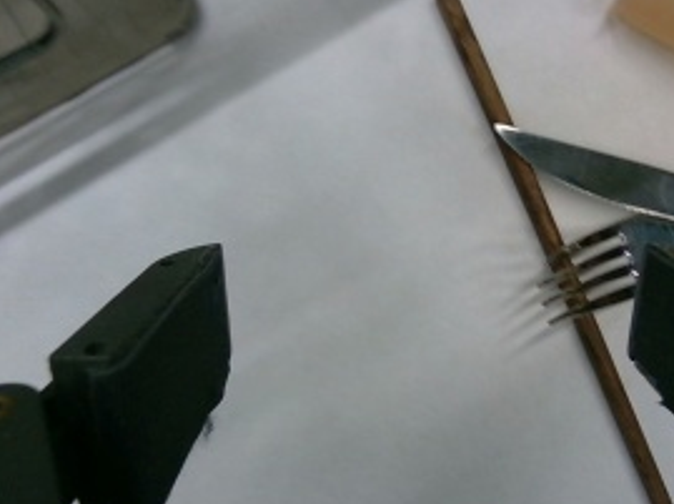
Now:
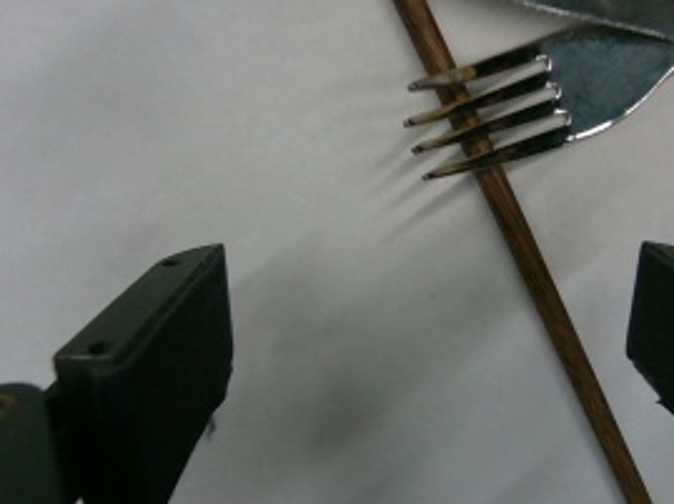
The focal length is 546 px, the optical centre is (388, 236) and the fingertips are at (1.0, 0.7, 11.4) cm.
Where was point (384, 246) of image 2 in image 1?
[504, 364]
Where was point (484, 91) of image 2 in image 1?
[581, 258]
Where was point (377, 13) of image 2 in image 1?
[507, 200]
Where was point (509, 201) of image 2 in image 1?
[597, 336]
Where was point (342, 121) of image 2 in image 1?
[479, 272]
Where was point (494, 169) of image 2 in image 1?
[587, 313]
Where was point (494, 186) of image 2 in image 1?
[587, 325]
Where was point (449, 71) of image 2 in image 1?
[559, 246]
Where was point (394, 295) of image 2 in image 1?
[509, 400]
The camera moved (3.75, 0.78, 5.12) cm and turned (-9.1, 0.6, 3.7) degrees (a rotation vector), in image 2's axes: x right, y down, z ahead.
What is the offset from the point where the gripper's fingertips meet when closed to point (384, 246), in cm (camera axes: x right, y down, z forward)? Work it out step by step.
In image 1: (504, 364)
Lens distortion: small
With the camera's turn undone = (504, 364) rotated by (9.1, -0.6, -3.7) degrees = (501, 268)
Disparity in x = 501 - 384 = 117 px
Pixels from centre = 501 - 388 = 113 px
Depth = (focal length * move right - pixels from centre * move ahead) / disparity = (546 * 3.75 - 113 * 5.12) / 117 = (2047.5 - 578.56) / 117 = 1468.94 / 117 = 12.6 cm
Right of the camera = (x - centre x) * depth / focal length = (384 - 388) * 12.6 / 546 = -0.1 cm
Down from the camera = (y - centre y) * depth / focal length = (246 - 236) * 12.6 / 546 = 0.2 cm
Offset = (right, down, depth) - fingertips = (-0.1, 0.2, 12.6) - (1.0, 0.7, 11.4) = (-1.1, -0.5, 1.2) cm
Is that point where the fingertips would close? maybe
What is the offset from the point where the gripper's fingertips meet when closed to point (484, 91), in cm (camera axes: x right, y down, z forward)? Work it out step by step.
In image 1: (581, 258)
Lens distortion: small
With the camera's turn undone = (581, 258) rotated by (9.1, -0.6, -3.7) degrees = (574, 159)
Disparity in x = 574 - 484 = 90 px
Pixels from centre = 574 - 388 = 186 px
Depth = (focal length * move right - pixels from centre * move ahead) / disparity = (546 * 3.75 - 186 * 5.12) / 90 = (2047.5 - 952.32) / 90 = 1095.18 / 90 = 12.2 cm
Right of the camera = (x - centre x) * depth / focal length = (484 - 388) * 12.2 / 546 = 2.1 cm
Down from the camera = (y - centre y) * depth / focal length = (91 - 236) * 12.2 / 546 = -3.2 cm
Offset = (right, down, depth) - fingertips = (2.1, -3.2, 12.2) - (1.0, 0.7, 11.4) = (1.1, -3.9, 0.8) cm
Is that point where the fingertips would close? no
